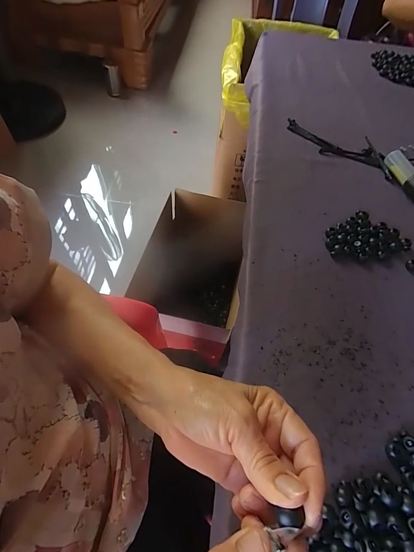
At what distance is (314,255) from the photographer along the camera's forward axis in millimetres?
427

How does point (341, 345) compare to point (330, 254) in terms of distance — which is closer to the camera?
point (341, 345)

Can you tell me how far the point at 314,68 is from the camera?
0.744 m

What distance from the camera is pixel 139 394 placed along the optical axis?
0.220 metres

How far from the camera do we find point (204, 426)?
18.5 centimetres

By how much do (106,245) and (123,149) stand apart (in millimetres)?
835

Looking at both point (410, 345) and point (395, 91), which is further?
point (395, 91)

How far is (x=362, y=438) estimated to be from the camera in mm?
306

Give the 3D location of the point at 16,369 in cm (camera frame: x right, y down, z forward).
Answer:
(-14.0, 6.9, 21.8)

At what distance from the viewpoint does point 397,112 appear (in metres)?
0.648

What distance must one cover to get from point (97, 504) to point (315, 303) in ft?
1.030

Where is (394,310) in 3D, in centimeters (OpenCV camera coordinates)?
(24.6, 4.5, 38.9)

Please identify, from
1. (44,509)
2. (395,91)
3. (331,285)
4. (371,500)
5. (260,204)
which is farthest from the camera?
(395,91)

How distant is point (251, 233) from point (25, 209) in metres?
0.289

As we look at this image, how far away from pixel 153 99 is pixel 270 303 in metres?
1.622

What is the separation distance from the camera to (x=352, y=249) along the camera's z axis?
0.427 m

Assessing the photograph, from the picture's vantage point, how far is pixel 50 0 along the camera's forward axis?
1329 millimetres

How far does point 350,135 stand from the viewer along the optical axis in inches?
23.50

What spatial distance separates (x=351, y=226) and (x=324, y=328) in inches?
7.09

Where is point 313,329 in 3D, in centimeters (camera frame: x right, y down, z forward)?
(13.2, 6.6, 36.7)

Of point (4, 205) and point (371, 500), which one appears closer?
point (4, 205)

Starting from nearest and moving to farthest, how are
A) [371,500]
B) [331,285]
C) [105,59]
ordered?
[371,500], [331,285], [105,59]

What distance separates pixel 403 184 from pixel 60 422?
0.587 meters
